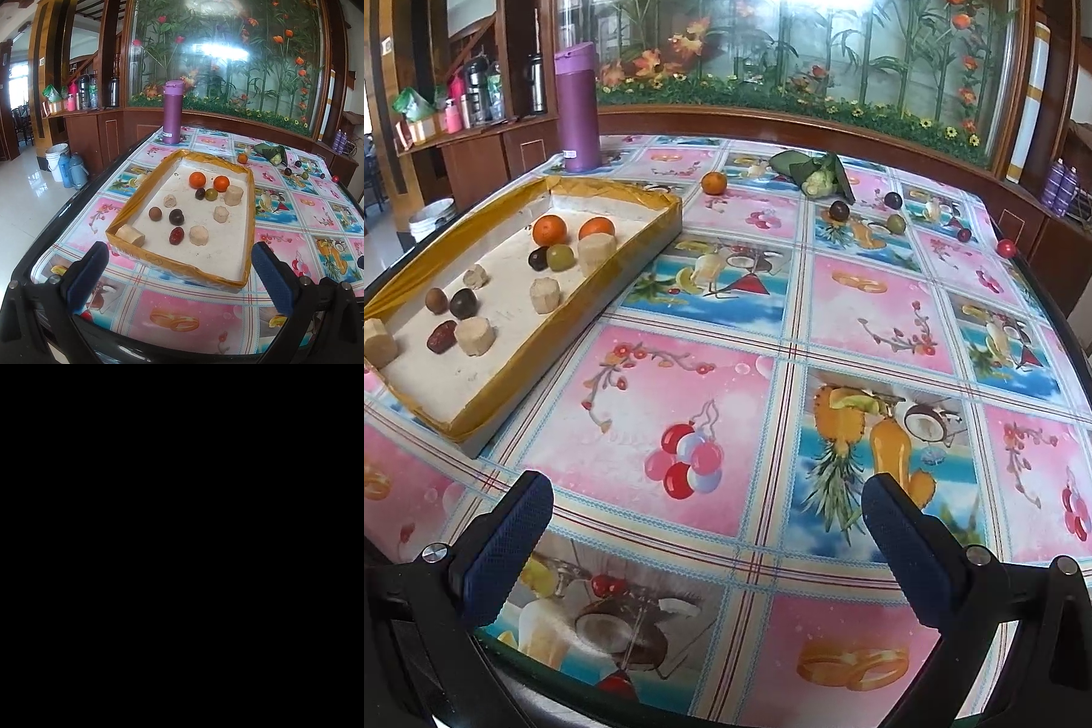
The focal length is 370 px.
Of the red berry at column 1007, row 248 and the spot at pixel column 511, row 269, the one with the larger depth is the red berry at column 1007, row 248.
Along the camera's viewing axis, the leaf-wrapped corn at column 818, row 176 is 17 inches out.
Measured point to point, the spot at pixel column 533, row 97 and the leaf-wrapped corn at column 818, row 176 are 61 inches apart.
The camera depth at the purple flask at column 577, row 108 is 17 inches.
Comparing the green fruit at column 894, row 222 and the spot at pixel column 951, row 167, the more distant object is the spot at pixel column 951, row 167.
Seen from the camera, the spot at pixel column 689, row 683 lies at a depth of 4 inches.
In this photo, of the spot at pixel column 533, row 97 and the spot at pixel column 459, row 608, the one closer to the camera is the spot at pixel column 459, row 608.
Of the spot at pixel column 452, row 538 and the spot at pixel column 786, row 294, the more distant from the viewpoint is the spot at pixel column 786, row 294.
